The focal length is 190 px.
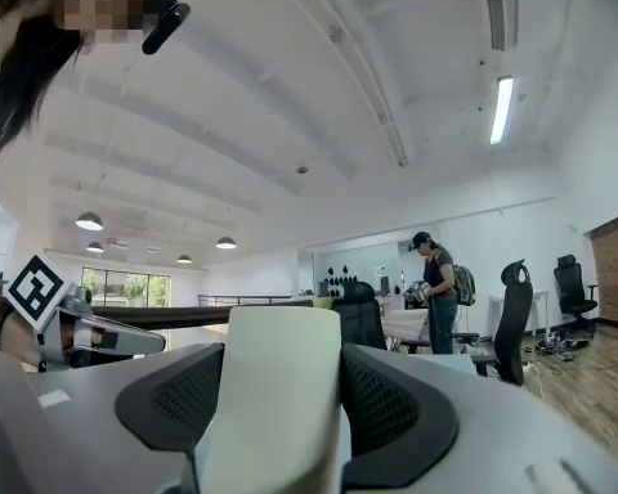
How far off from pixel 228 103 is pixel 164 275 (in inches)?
229.72

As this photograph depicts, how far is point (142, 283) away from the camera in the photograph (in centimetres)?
494.4

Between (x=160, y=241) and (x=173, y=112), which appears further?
(x=160, y=241)

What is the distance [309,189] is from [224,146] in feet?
7.50

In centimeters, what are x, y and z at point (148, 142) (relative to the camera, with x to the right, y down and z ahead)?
(-271.4, -186.3, 246.0)

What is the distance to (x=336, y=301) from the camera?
1.40 meters

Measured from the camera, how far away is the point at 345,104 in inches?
95.60

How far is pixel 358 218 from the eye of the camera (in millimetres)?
3926

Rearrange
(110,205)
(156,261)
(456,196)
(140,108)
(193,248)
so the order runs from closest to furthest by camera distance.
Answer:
(140,108) → (456,196) → (110,205) → (156,261) → (193,248)

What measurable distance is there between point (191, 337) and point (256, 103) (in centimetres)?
627.8

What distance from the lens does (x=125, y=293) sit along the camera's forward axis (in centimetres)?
446.9

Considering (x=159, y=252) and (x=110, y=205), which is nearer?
(x=110, y=205)

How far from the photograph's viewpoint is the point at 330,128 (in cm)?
288.2

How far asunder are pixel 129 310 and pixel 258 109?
2.98 m

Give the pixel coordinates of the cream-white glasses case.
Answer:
[269, 432]

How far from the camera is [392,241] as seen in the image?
4.90 metres

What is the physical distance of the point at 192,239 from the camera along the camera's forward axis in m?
6.12

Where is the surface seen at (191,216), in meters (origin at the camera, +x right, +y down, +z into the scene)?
(-3.232, -0.861, 4.742)
